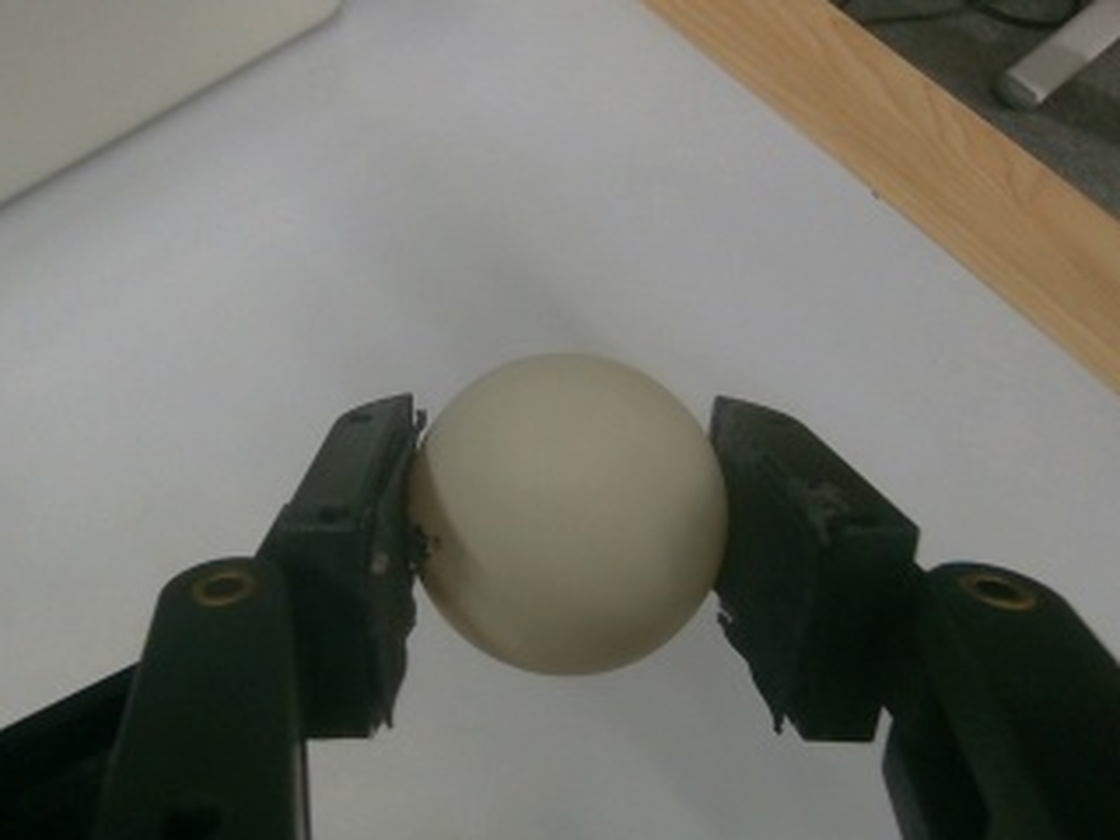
I'm curious how wide the ball is. Write numbers in words. -> Four centimetres.
Could you estimate how far the ball is from the camera? Write numbers in words. -> Nine centimetres.
